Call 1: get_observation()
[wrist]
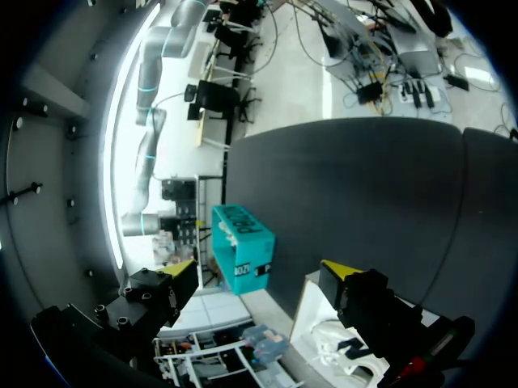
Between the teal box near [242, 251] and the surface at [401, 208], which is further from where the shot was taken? The teal box near [242, 251].
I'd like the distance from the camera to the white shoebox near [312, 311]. 0.401 m.
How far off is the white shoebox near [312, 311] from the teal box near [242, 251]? 0.318 m.
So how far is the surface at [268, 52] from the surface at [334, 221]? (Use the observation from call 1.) 2.844 m.
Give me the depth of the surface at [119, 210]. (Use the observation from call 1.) 2.523 m.
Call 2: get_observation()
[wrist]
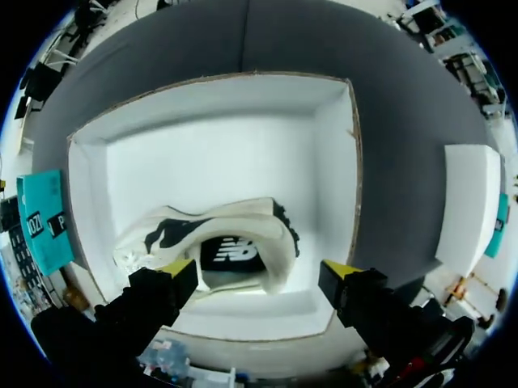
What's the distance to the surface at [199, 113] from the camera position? 0.208 m.
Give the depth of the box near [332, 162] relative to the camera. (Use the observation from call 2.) 0.176 m.
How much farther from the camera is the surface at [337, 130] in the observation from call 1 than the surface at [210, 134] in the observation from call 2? 0.165 m.
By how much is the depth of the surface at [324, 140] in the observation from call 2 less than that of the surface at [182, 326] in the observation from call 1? 1.952 m.
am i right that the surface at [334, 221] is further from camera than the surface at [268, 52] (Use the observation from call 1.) No.
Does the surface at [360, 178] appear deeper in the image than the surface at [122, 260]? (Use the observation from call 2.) No.
